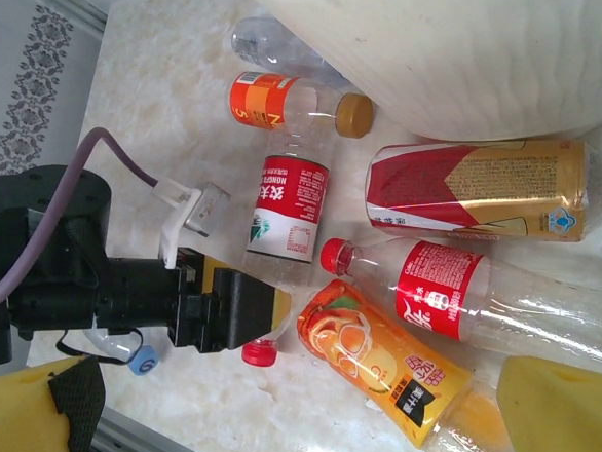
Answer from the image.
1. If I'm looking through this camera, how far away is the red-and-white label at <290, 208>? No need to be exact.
36 centimeters, roughly.
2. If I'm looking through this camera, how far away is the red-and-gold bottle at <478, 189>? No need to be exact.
26 centimeters, roughly.
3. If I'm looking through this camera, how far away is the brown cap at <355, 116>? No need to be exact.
36 centimeters, roughly.
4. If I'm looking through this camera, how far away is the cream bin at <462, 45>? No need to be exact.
17 centimeters, roughly.
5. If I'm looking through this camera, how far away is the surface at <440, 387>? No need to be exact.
26 centimeters, roughly.
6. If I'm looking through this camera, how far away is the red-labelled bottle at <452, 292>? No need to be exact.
26 centimeters, roughly.
